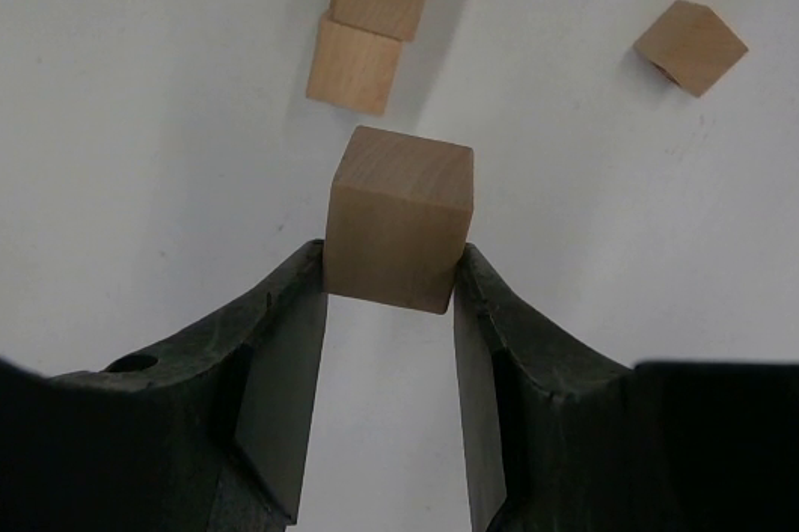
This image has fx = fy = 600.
Drawing a vertical line through the plain block at column 689, row 41, how many of the cube at column 355, row 62 and the plain block at column 689, row 41 lie strictly to its left in the picture: one or none?
Answer:
one
Which half of the frame is the worse place to drop a tool that must not touch the plain block at column 689, row 41, right or left?
Answer:
right
